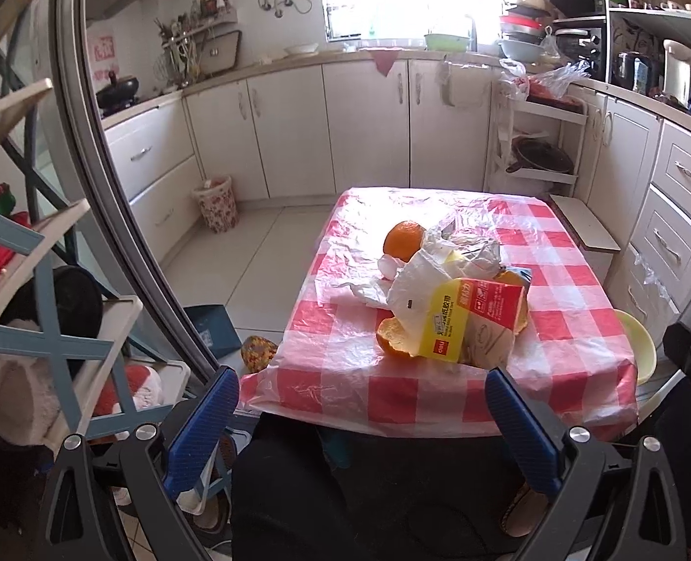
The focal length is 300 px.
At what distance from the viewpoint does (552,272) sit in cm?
42.4

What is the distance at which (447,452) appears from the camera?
0.614m

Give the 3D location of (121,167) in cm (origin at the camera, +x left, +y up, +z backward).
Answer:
(90.7, 45.4, -90.8)

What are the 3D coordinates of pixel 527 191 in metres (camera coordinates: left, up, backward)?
(-0.787, 0.389, -1.104)

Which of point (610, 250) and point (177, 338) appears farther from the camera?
point (610, 250)

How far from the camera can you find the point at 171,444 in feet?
0.208

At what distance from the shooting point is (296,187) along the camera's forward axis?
1.502m

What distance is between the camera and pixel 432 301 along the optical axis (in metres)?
0.325

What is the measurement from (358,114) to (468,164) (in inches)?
21.99

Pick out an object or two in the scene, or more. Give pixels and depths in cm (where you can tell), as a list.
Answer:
- blue shelf rack [32, 279]
- whole orange [403, 240]: 42.0 cm
- yellow stool [637, 348]
- floral waste basket [216, 203]: 139.0 cm
- white plastic bag [416, 284]: 34.4 cm
- red-checked table [573, 353]: 30.0 cm

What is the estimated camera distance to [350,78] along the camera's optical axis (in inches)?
43.38

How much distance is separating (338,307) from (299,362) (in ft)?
0.333

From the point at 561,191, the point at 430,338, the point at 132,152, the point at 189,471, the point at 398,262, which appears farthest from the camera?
the point at 561,191

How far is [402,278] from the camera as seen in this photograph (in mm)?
361

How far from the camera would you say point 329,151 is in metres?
1.347

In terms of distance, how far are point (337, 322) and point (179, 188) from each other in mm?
1329

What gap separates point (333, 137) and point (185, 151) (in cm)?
77.5

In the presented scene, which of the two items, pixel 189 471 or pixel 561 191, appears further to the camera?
pixel 561 191
